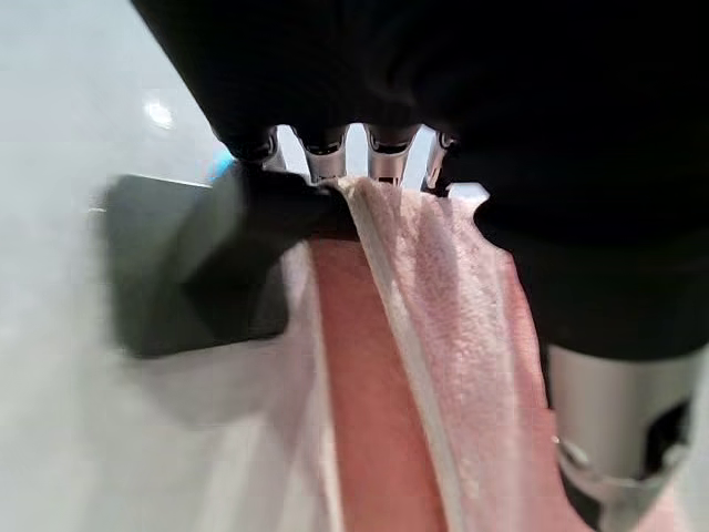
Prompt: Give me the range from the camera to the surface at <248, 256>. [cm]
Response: 13.8 centimeters

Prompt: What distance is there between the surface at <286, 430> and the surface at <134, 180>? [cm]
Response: 13.2 centimeters

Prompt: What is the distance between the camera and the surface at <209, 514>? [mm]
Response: 138 millimeters

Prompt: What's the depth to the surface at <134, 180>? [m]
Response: 0.150 meters

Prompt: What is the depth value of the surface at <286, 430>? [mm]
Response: 167 millimeters

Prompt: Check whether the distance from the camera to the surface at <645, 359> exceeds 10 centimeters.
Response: No

